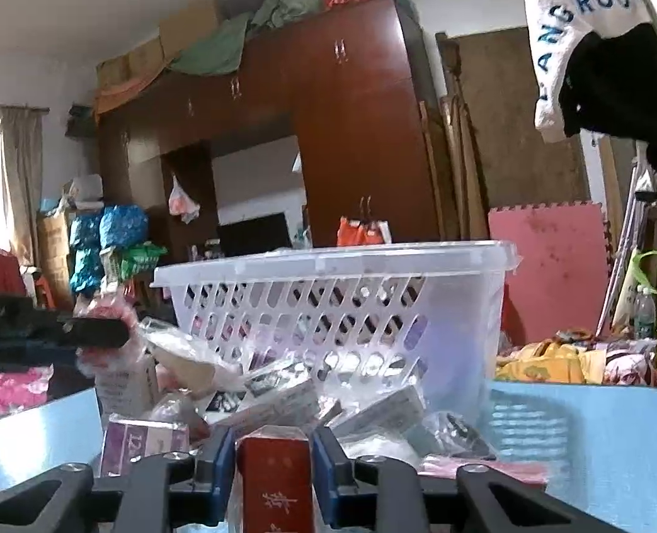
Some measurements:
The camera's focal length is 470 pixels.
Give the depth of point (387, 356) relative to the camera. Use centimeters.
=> 28.9 cm
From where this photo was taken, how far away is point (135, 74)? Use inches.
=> 132.4 in
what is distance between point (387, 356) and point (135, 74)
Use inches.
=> 150.2 in
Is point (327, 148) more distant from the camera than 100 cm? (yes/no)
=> yes
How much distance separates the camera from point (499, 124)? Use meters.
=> 2.711 m
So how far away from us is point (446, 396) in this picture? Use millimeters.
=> 283 mm
